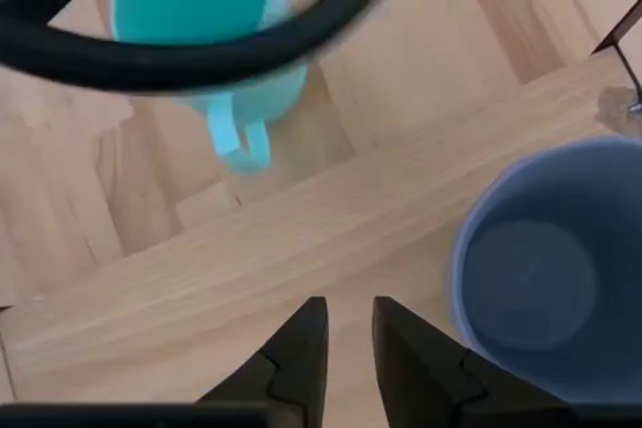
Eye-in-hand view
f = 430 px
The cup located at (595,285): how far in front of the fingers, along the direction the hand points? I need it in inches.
3.3in

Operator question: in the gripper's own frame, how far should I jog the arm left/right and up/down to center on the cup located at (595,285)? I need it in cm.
right by 11.9cm / down by 3.4cm

